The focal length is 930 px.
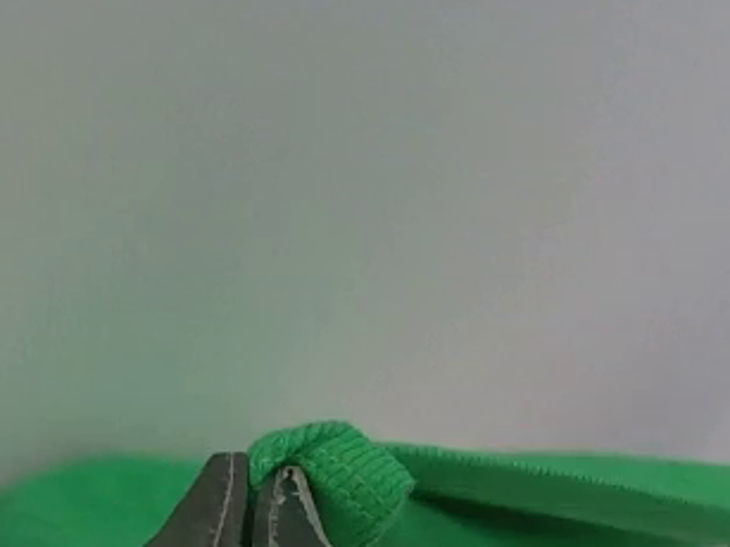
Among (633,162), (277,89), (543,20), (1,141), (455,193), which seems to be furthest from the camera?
(633,162)

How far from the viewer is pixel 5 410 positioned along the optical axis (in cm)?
51.0

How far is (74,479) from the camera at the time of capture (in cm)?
56.8

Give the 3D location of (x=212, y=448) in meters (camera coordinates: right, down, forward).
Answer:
(-0.103, 0.118, 0.616)

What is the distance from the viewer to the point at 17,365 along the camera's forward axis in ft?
1.617

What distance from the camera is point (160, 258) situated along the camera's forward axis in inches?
19.25

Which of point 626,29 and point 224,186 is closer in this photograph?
point 224,186

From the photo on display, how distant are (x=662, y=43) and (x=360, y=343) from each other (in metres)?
0.256

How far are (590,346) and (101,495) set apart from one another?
39.1cm

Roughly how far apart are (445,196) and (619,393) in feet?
1.133

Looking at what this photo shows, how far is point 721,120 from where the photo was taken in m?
0.621

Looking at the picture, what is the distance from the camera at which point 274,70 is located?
17.51 inches

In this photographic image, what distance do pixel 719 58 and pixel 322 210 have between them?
26.4 centimetres

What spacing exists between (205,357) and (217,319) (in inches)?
1.20

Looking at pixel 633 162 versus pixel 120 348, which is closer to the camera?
pixel 120 348

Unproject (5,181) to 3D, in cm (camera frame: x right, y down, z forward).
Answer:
(-16.6, -4.2, 41.9)

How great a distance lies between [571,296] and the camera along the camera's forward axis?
2.235 ft

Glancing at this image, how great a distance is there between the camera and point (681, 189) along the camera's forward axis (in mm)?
653

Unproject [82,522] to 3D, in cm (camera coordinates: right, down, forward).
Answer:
(-17.6, 15.5, 55.9)

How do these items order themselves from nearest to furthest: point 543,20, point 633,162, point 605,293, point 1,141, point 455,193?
point 1,141
point 543,20
point 455,193
point 633,162
point 605,293

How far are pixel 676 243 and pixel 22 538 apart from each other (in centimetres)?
49.8

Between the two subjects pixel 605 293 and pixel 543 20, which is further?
pixel 605 293

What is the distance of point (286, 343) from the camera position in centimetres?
57.8
